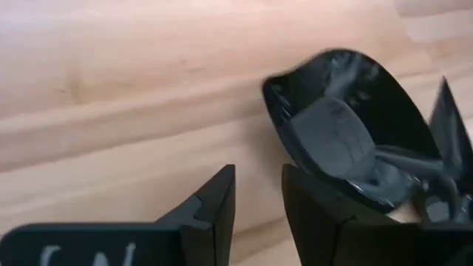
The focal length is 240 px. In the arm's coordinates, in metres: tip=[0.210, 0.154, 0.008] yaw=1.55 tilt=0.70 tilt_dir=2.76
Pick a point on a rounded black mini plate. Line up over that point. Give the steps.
Rounded black mini plate: pixel (395, 114)
Spot straight below the gripper: (246, 182)
Offset right in the picture ≈ 0.075 m
Offset up in the picture ≈ 0.035 m
Picture right, in the arm's axes = (cos(yaw), sin(yaw)) = (cos(1.55), sin(1.55)) = (0.021, 1.000)
Picture up, in the arm's axes = (-sin(yaw), cos(yaw)) = (-1.000, 0.021)
Move = offset right × picture right + offset up × picture up = 0.075 × (0.021, 1.000) + 0.035 × (-1.000, 0.021) = (-0.033, 0.076) m
Goal = tip + move = (0.210, 0.154) + (-0.033, 0.076) = (0.177, 0.230) m
Length of the move = √((-0.033)² + 0.076²) = 0.083 m
Lined up before moving (within 0.02 m)? 0.083 ≥ 0.02, so no
